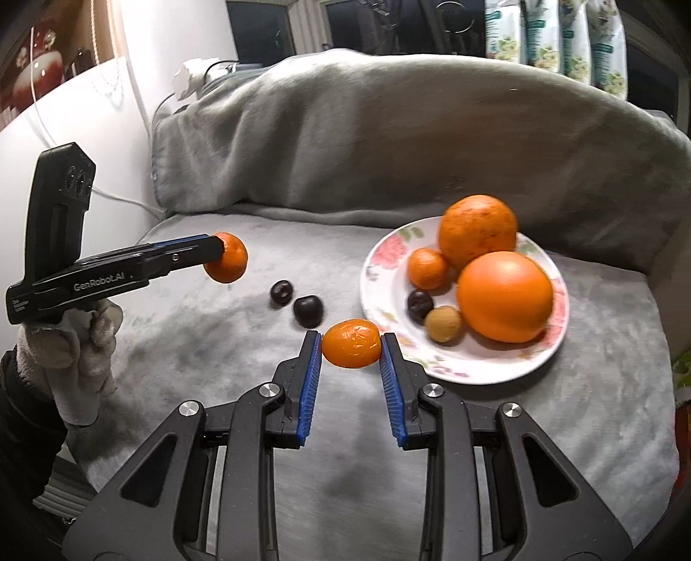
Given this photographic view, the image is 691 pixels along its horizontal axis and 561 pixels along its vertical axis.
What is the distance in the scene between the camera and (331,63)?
0.210 meters

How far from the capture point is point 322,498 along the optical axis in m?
0.120

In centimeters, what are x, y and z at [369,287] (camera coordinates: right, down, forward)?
(1.8, 1.2, 20.8)

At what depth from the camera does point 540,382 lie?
0.482ft

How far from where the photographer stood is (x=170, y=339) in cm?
23.2

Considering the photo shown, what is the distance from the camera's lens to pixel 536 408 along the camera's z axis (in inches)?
5.29

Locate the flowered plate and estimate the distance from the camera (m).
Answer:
[467, 371], 0.148 m

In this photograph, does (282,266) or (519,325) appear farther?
(282,266)

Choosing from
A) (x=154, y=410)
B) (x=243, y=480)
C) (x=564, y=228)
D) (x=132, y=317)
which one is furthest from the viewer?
(x=132, y=317)

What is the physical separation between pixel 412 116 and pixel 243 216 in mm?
288

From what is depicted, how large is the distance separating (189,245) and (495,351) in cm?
22.9

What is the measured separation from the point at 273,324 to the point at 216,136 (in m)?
0.270

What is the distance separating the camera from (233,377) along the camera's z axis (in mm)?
195

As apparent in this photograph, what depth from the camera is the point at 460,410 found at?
64 mm

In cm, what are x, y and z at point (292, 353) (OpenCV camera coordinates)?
(-4.5, 6.6, 20.7)

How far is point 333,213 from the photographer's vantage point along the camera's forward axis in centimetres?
34.2

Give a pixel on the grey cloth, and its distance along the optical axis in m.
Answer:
(207,345), 0.223 m

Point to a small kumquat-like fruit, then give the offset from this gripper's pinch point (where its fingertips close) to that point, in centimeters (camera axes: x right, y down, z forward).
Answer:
[351, 343], offset (0.1, -0.6, -1.9)

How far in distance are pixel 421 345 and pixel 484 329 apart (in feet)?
0.152

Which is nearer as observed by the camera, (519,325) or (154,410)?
(519,325)
